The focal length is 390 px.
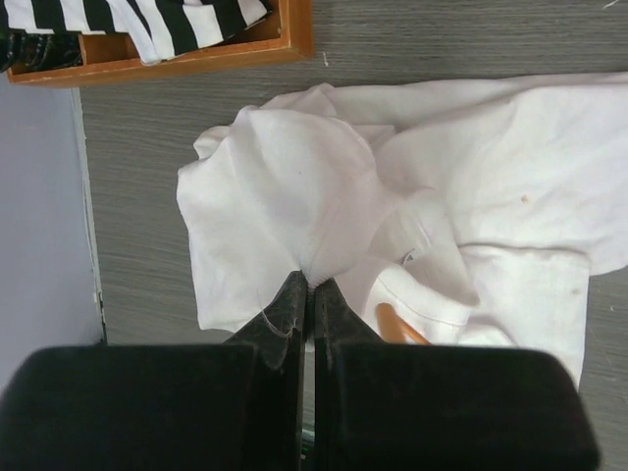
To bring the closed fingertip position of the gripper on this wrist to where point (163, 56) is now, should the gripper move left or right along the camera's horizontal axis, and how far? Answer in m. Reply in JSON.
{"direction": "left", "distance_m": 0.104}

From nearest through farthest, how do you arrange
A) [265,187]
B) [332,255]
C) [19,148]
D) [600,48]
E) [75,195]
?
[332,255], [265,187], [600,48], [19,148], [75,195]

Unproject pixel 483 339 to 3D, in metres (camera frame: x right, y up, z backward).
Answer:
(0.128, -0.077, -0.289)

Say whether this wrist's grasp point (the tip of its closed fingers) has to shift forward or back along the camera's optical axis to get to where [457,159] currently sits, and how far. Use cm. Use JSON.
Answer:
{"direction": "forward", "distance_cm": 10.3}

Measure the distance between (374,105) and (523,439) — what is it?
270 millimetres

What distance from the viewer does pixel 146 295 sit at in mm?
408

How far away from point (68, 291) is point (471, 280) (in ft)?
1.47

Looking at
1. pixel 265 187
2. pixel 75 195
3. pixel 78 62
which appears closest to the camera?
pixel 265 187

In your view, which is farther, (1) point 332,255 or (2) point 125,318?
(2) point 125,318

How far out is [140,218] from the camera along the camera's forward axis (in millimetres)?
383

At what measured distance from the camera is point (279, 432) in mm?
63

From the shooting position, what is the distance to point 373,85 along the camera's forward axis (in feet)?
0.89

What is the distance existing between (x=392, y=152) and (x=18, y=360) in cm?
45.1

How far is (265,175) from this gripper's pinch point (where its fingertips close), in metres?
0.05

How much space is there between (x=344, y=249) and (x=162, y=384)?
0.369ft

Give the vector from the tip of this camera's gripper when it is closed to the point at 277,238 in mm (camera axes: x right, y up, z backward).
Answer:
(-13, 16, -8)

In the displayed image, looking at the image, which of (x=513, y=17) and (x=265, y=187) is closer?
(x=265, y=187)

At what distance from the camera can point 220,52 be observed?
261 millimetres

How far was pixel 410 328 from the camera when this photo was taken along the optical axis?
0.826 feet

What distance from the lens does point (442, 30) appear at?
26.0cm

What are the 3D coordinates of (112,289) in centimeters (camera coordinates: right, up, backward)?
(-22.3, -5.8, -42.2)

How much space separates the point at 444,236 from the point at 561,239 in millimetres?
86

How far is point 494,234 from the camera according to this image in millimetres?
278

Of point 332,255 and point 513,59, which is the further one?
point 513,59

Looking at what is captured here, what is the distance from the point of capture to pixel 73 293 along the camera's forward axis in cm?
46.5

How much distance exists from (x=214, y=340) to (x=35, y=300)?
0.21 metres

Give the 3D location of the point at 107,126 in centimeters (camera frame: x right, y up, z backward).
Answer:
(-19.8, 10.7, -36.6)
